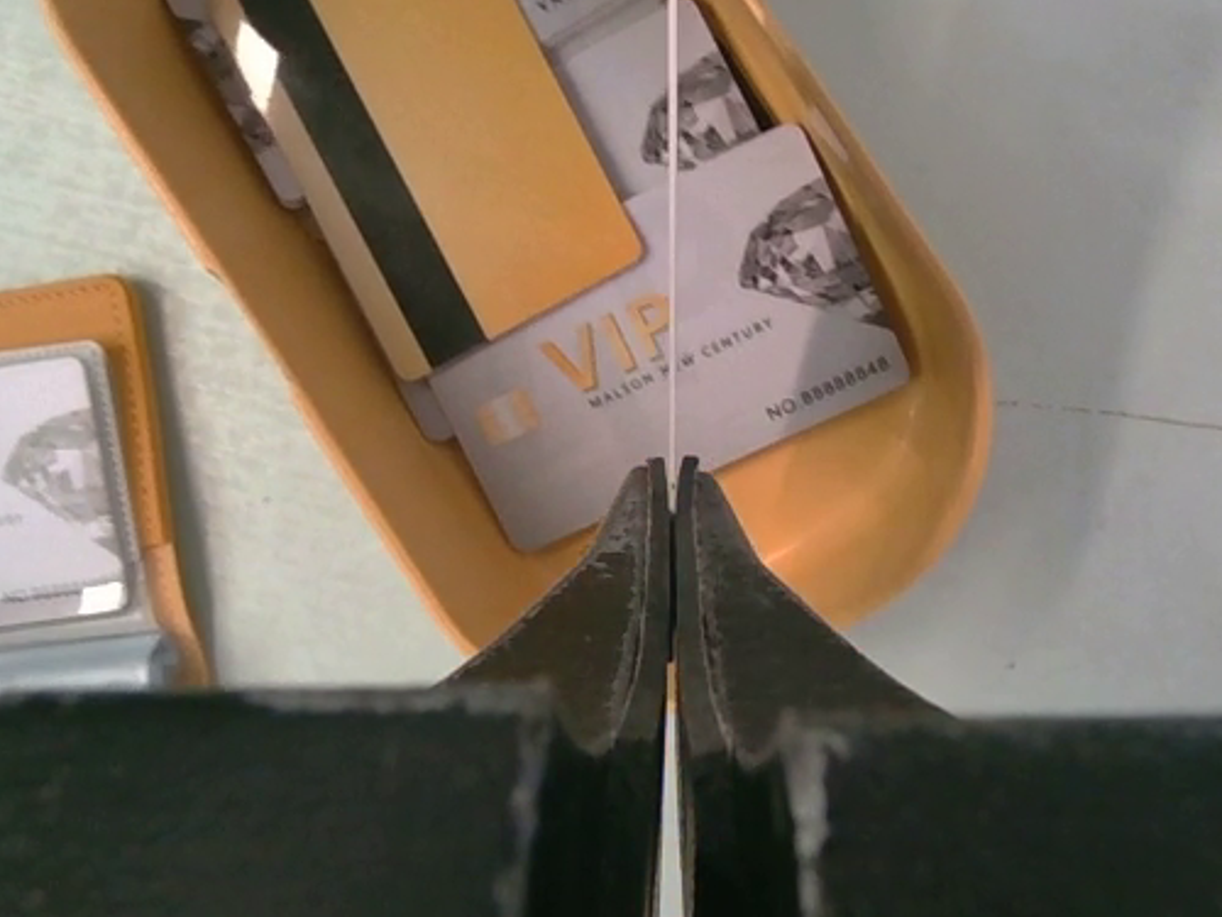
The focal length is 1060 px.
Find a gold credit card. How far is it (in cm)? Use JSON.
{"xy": [477, 226], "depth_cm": 20.1}
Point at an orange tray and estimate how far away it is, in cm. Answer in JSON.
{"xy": [859, 495], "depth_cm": 20.4}
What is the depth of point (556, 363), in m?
0.20
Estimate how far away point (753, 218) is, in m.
0.20
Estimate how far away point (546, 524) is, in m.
0.21
